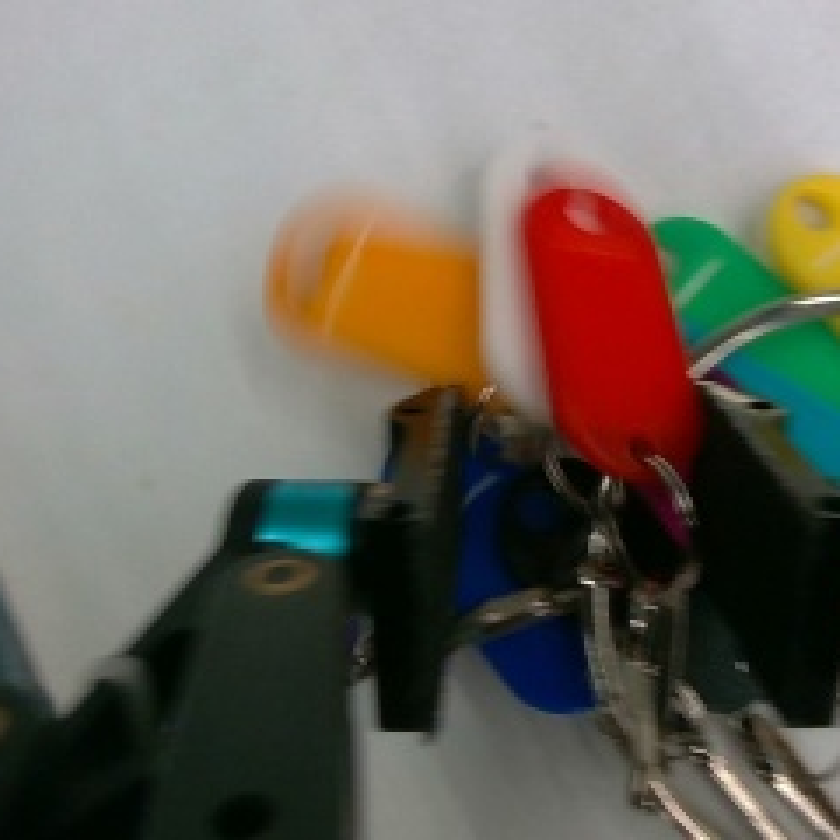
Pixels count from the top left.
Operator: Is the red key tag near (628, 407) more or less of a hazard to an arm working on the right side of the view than to one on the left?
Robot: More
Operator: Sorting the image centre and the red key tag near (628, 407) by x descending, which comes first, the centre or the object?
Robot: The object
